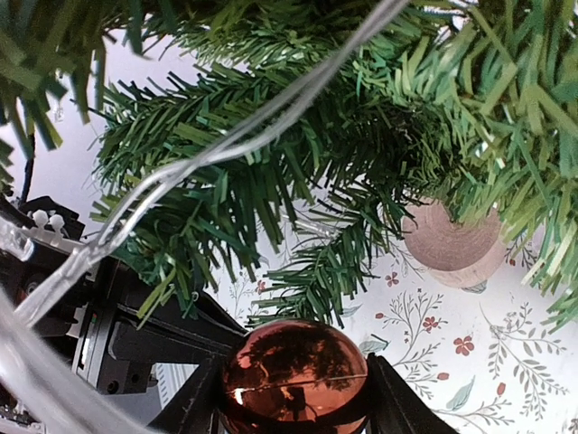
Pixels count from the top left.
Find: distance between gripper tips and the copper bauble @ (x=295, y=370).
Roughly 0.026 meters.
